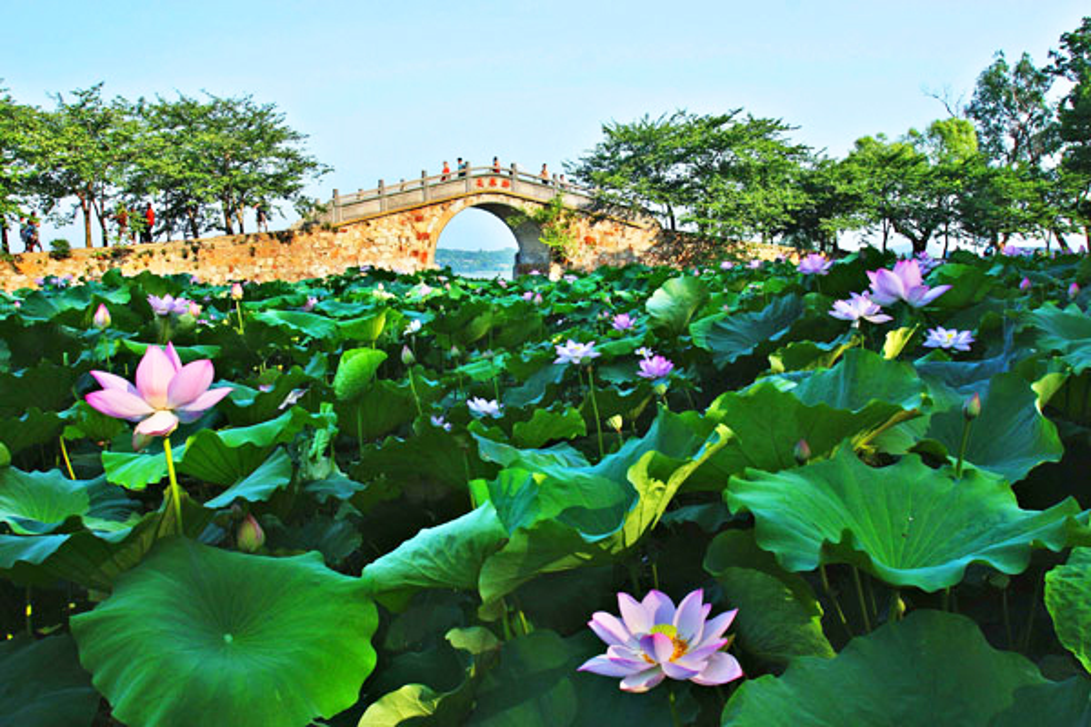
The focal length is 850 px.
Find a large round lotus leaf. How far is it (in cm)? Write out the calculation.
Pixel: (897, 520)
Opposite edges: (730, 506), (1068, 535)
Size in the image = √((1068 − 730)² + (535 − 506)²) = 339 px
Real size ≈ 51.9 cm
Depth = focal length × real size ÷ size in the image = 850 × 51.9 ÷ 339 = 130.1 cm
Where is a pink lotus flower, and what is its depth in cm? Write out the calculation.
Pixel: (664, 642)
Opposite edges: (591, 629), (726, 644)
Size in the image = √((726 − 591)² + (644 − 629)²) = 136 px
Real size ≈ 20.1 cm
Depth = focal length × real size ÷ size in the image = 850 × 20.1 ÷ 136 = 125.6 cm
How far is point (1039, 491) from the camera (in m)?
1.367
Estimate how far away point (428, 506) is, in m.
1.374
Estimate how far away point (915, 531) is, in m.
1.306
